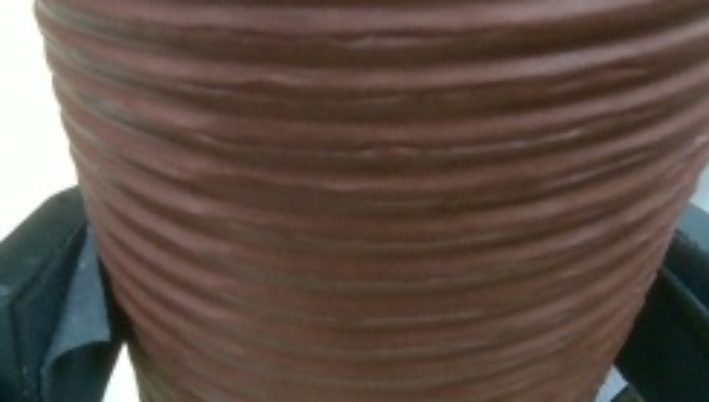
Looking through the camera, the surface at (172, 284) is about 2.3 inches away.
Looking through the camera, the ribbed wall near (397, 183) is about 1.9 inches away.
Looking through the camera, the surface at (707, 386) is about 3.0 inches away.
